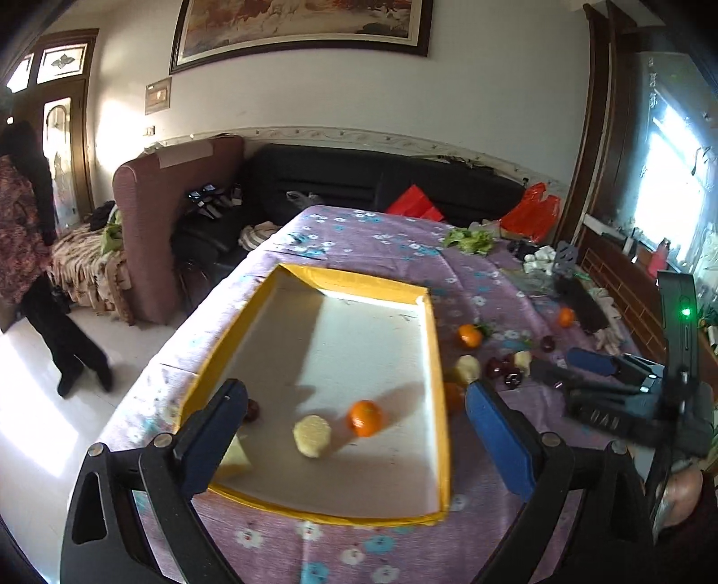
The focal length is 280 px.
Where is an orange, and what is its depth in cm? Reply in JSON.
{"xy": [366, 418], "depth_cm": 23.1}
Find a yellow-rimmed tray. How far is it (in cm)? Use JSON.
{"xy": [439, 406], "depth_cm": 24.4}
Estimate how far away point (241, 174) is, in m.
1.509
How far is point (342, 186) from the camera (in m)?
1.481
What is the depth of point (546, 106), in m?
1.171
